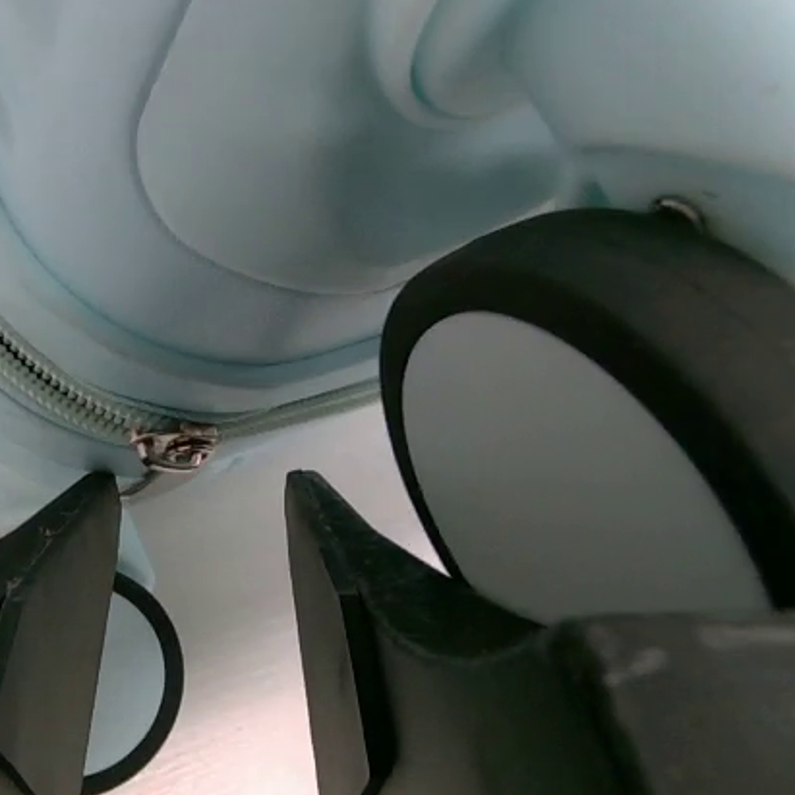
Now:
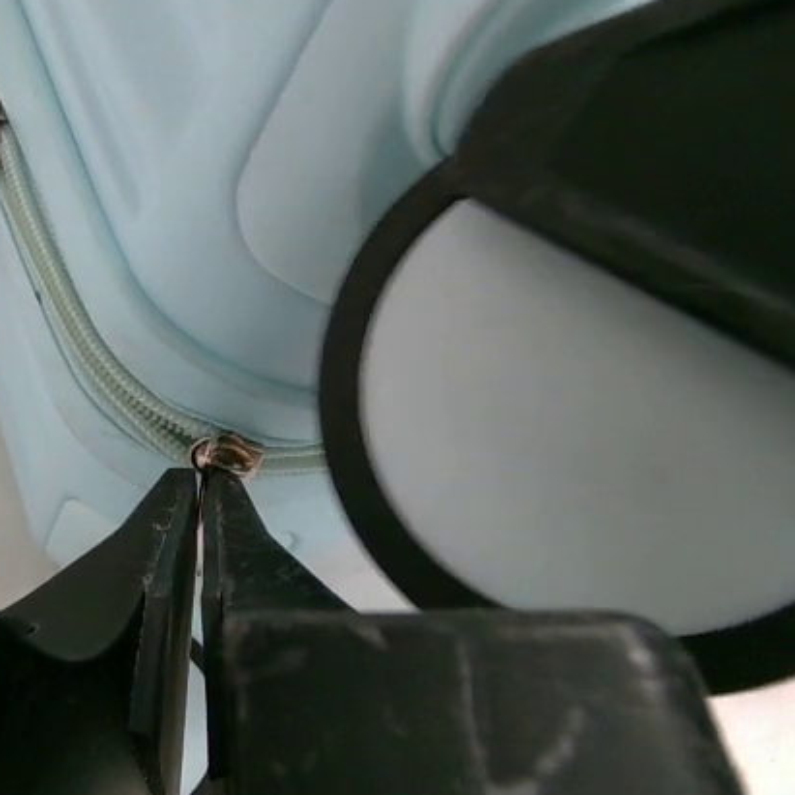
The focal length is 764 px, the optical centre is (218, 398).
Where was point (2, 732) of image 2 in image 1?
on the gripper
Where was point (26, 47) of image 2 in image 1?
out of view
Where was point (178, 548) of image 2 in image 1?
on the gripper
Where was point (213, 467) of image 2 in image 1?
moved
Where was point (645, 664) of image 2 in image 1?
on the gripper
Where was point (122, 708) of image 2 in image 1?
on the gripper
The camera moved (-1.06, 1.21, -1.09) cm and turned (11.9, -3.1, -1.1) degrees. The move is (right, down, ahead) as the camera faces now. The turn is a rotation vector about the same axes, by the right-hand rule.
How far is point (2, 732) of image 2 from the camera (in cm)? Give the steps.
Match in image 1: it moves with the camera, so can't triangulate
Estimated depth ~ 4.2 cm
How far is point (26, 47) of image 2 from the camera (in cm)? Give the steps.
Match in image 1: out of view, so can't triangulate
Estimated depth ~ 13.1 cm
